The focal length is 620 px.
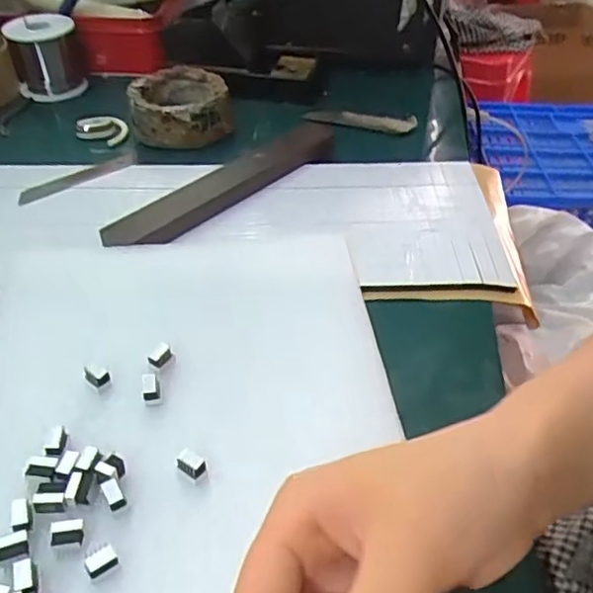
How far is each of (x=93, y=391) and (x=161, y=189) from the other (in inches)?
8.07

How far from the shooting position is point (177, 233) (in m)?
0.421

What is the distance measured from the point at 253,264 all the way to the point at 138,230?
8.6 centimetres

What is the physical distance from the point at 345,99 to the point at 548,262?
50.7cm

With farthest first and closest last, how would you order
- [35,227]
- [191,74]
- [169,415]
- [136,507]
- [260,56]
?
[260,56] > [191,74] > [35,227] > [169,415] > [136,507]

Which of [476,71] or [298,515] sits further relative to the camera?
[476,71]

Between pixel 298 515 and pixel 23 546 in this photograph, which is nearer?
pixel 298 515

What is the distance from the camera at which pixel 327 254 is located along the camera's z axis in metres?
0.406

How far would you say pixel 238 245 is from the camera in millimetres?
399

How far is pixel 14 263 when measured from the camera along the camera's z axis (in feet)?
1.278

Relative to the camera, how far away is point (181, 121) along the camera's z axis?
0.509m

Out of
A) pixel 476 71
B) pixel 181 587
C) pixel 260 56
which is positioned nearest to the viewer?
pixel 181 587

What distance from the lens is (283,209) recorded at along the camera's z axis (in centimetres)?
44.6

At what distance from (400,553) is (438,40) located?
592 millimetres

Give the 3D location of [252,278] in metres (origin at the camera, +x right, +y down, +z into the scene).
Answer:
(-0.027, -0.011, 0.375)

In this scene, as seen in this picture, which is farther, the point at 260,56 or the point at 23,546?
the point at 260,56

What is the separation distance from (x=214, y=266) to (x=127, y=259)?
54 mm

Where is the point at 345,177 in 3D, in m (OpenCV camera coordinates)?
(0.038, -0.093, 0.483)

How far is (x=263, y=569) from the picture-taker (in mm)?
192

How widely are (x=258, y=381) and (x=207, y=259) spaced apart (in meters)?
0.096

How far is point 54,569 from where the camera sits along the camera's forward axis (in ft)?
0.809

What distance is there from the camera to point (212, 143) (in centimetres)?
54.0

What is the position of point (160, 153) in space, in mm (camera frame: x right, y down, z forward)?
(-112, -118, 514)
